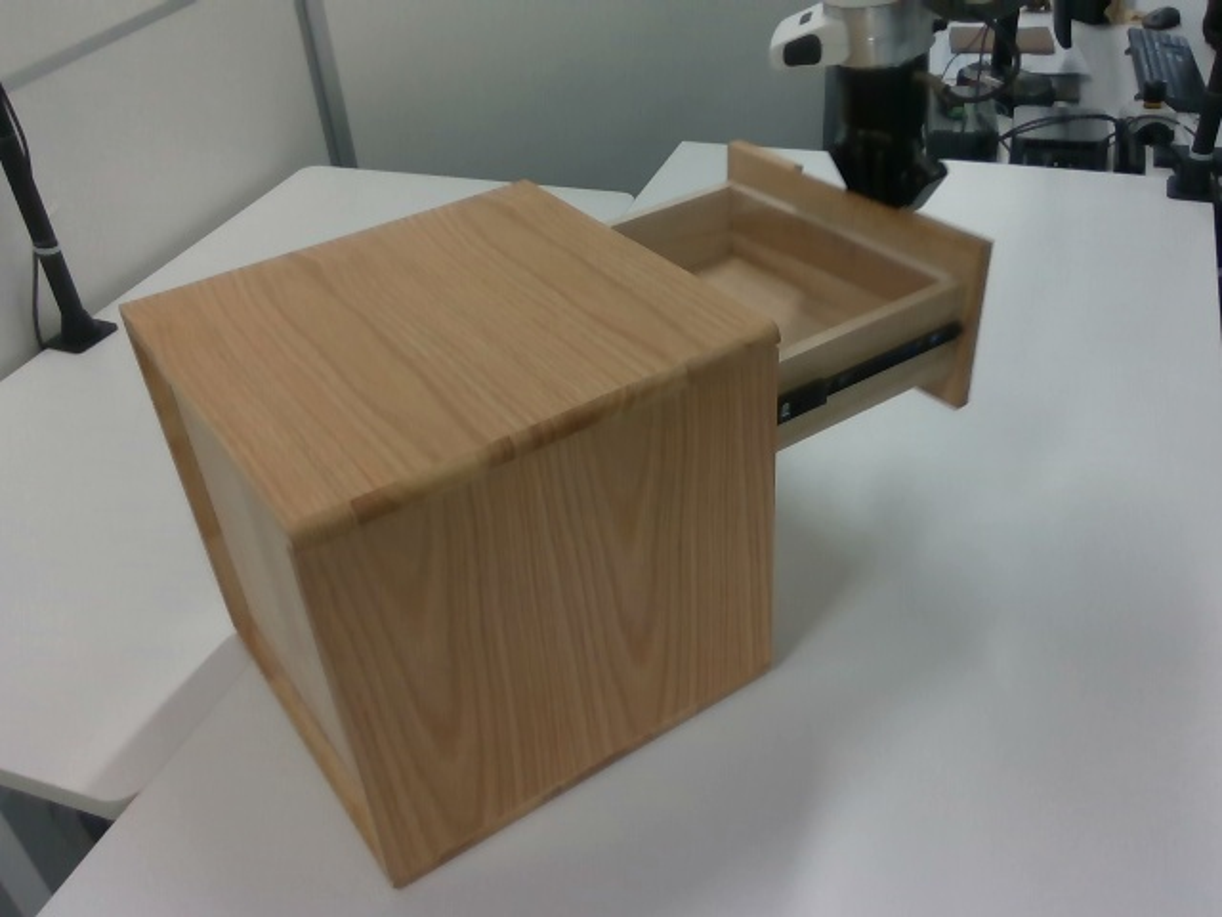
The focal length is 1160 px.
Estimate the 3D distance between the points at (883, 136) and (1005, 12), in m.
0.193
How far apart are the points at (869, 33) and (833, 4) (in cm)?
3.9
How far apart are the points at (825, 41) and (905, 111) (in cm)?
9.0
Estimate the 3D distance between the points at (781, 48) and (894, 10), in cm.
9.5
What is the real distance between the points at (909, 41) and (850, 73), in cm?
5.9
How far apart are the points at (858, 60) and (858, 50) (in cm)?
0.8
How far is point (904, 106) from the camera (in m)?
0.956
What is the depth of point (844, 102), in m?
0.977
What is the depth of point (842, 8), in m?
0.916
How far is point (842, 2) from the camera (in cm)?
91.3
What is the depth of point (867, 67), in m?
0.947
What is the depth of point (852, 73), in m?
0.962
